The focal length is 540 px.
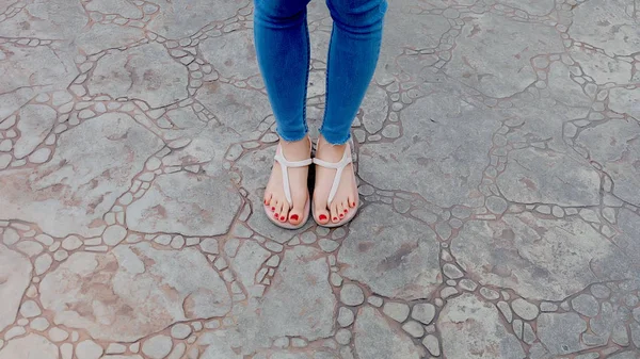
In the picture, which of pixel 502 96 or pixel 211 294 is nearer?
pixel 211 294

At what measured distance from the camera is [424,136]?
1.42 metres

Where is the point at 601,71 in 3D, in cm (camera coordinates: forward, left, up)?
(162, -84, 32)

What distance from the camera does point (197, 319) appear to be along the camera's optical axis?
3.51ft

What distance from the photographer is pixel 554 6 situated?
1.84m

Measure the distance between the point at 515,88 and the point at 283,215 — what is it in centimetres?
82

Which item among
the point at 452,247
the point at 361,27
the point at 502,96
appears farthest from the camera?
the point at 502,96

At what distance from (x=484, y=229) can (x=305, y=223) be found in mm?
409

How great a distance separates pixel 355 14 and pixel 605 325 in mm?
789

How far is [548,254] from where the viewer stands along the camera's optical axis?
120 centimetres

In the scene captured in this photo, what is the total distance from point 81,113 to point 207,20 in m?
0.52

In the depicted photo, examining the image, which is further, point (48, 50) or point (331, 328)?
point (48, 50)

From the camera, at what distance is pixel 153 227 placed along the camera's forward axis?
3.97 feet

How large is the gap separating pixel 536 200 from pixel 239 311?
2.44ft

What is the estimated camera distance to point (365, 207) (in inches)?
49.9

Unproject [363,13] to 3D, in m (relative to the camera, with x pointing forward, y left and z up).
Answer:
(0.93, -0.07, 0.28)

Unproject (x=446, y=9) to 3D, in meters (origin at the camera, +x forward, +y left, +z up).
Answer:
(1.81, -0.42, 0.57)

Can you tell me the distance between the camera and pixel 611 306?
3.67ft

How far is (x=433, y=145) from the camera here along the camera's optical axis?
1.41 meters

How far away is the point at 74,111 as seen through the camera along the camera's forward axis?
1.43 metres

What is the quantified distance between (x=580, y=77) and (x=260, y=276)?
3.71 feet

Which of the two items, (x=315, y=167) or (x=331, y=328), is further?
(x=315, y=167)

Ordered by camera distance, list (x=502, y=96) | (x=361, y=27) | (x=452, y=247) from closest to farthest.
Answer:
1. (x=361, y=27)
2. (x=452, y=247)
3. (x=502, y=96)
